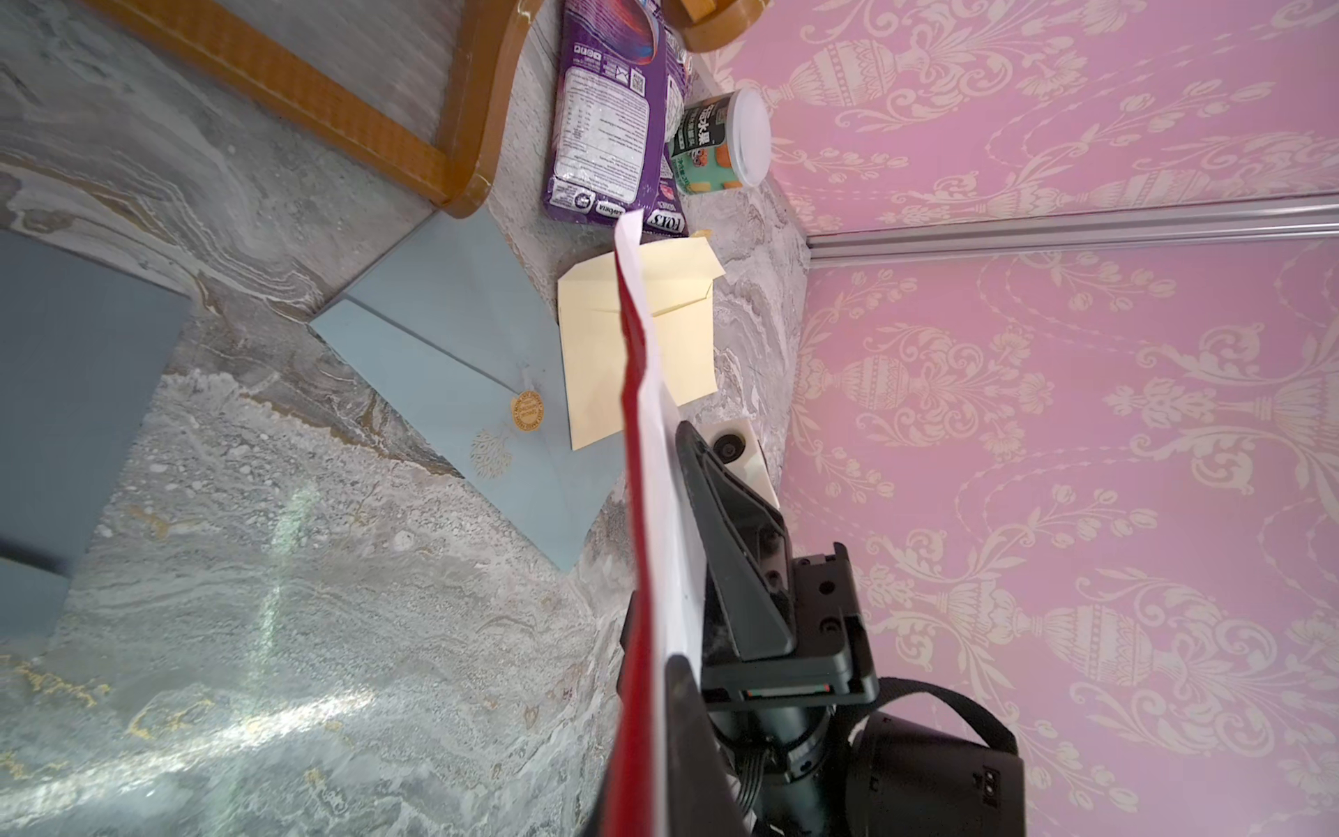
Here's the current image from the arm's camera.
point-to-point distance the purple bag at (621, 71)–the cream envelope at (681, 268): 0.15 m
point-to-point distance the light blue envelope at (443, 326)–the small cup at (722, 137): 0.26 m
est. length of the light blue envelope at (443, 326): 0.22 m
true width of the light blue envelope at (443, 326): 0.11 m
